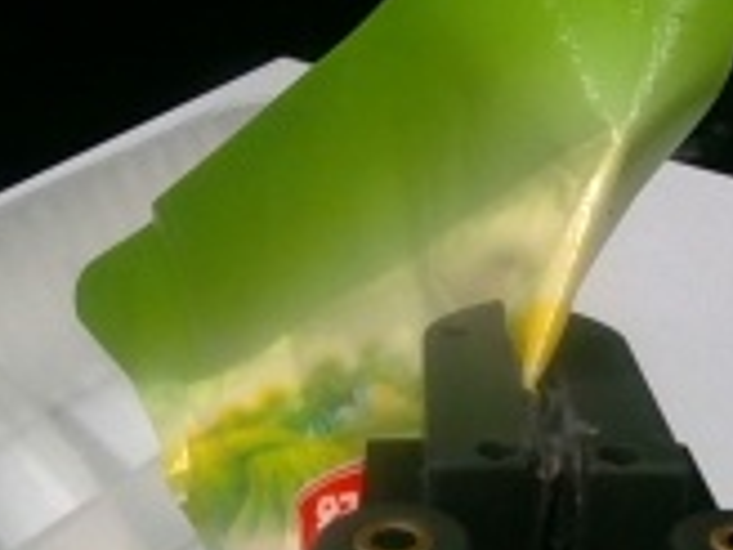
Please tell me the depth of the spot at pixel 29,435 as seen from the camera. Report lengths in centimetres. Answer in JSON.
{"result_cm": 42.9}
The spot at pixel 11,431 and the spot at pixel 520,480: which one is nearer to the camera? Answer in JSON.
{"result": "spot at pixel 520,480"}
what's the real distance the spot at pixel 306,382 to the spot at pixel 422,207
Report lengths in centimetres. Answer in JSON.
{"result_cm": 4.0}
